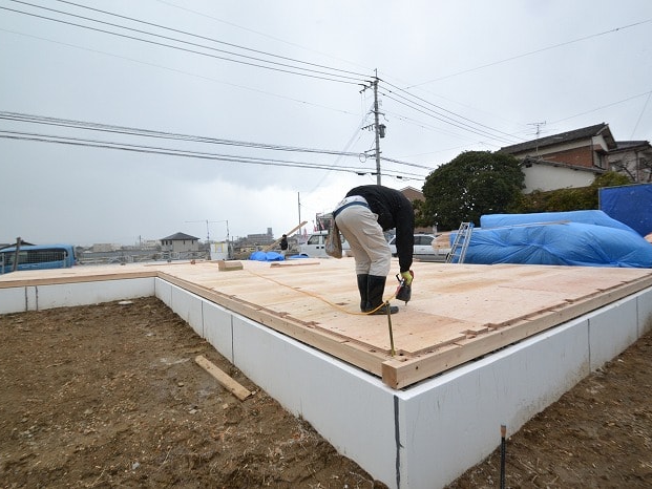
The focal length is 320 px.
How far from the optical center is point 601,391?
2131 millimetres

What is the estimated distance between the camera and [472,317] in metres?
2.03

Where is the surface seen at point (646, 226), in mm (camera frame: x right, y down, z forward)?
(7921, -447, 7530)

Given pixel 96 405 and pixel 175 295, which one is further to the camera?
pixel 175 295

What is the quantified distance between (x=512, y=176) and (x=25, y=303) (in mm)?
20544

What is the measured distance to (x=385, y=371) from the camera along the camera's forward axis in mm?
1347

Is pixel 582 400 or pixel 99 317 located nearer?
pixel 582 400

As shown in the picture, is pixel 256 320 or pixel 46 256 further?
pixel 46 256

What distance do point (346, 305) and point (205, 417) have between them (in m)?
1.26

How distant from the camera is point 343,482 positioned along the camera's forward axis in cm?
145

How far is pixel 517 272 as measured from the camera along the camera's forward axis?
13.9 ft

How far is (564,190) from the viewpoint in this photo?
568 inches

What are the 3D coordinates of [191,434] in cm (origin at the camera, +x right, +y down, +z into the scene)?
(-80, 114, 194)

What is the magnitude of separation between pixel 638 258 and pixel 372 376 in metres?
6.37

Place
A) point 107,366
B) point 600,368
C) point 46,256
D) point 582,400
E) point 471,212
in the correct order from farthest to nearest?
point 471,212, point 46,256, point 107,366, point 600,368, point 582,400

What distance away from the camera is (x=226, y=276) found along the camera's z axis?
503 cm

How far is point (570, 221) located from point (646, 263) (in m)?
1.35

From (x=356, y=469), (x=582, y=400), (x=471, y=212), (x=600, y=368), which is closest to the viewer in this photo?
(x=356, y=469)

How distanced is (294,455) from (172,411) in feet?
3.46

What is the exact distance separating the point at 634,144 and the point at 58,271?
3394 centimetres

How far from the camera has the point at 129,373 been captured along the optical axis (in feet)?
9.56

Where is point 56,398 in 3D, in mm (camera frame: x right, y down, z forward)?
(-2031, 1164, 2496)

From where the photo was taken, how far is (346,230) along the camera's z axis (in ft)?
7.39
